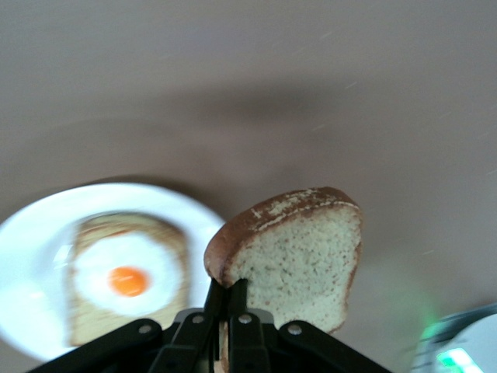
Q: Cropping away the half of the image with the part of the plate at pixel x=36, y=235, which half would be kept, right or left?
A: right
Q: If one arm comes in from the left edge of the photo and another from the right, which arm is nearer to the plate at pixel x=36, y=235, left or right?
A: left
